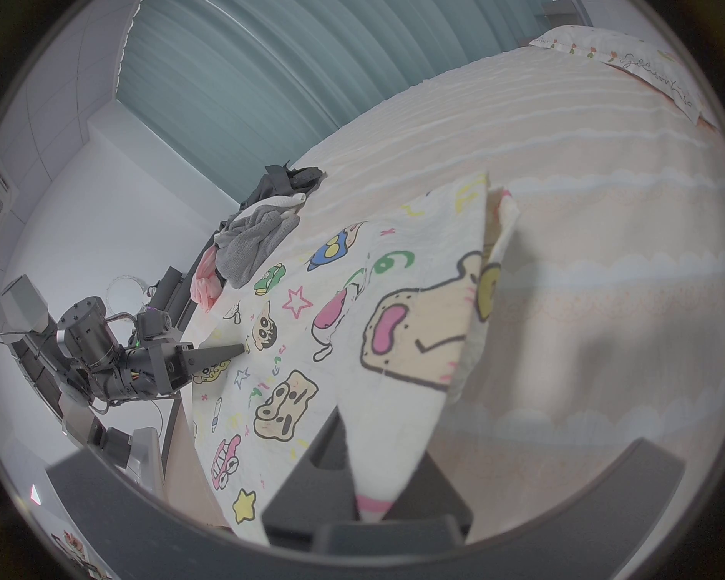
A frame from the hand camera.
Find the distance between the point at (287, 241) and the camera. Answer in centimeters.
35.3 centimeters
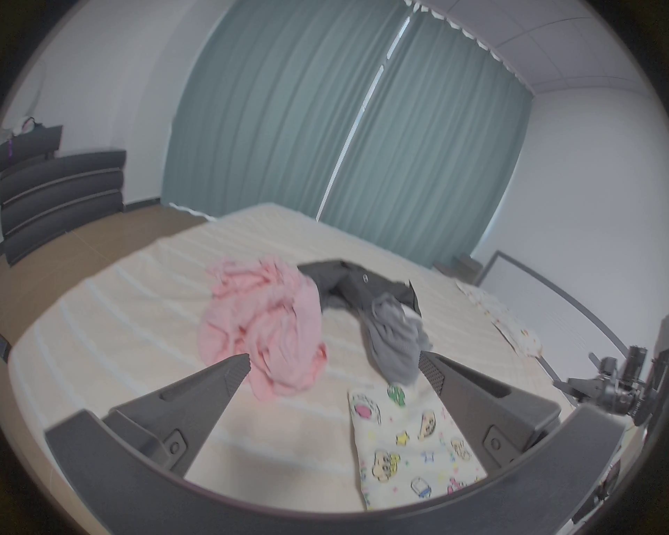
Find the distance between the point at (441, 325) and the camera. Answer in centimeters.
60.6 centimeters
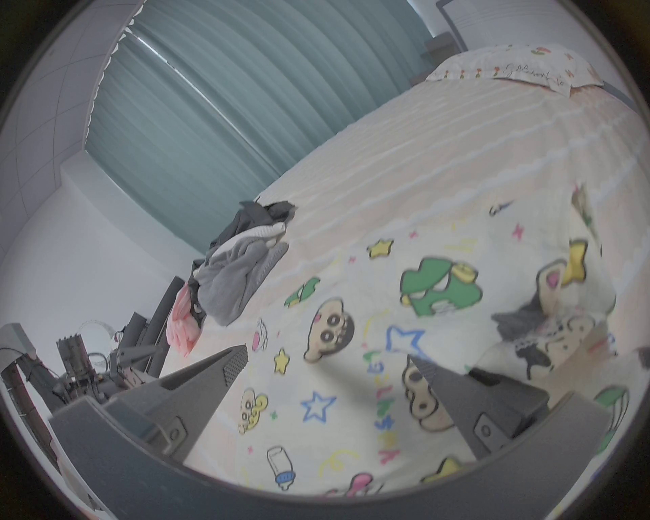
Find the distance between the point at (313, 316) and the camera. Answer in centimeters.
14.5 centimeters
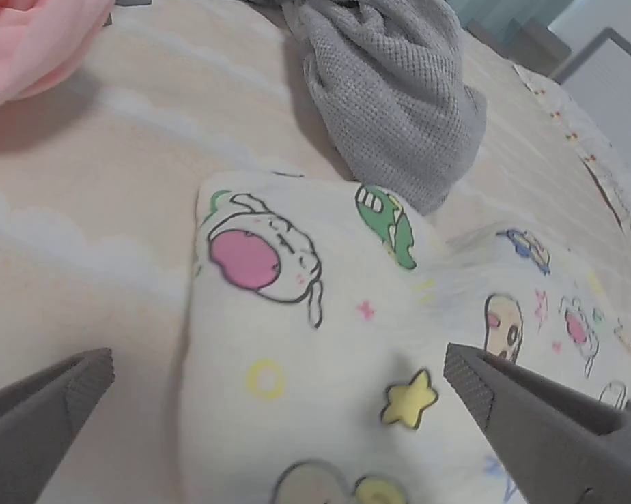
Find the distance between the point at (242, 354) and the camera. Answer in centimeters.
9.9 centimeters
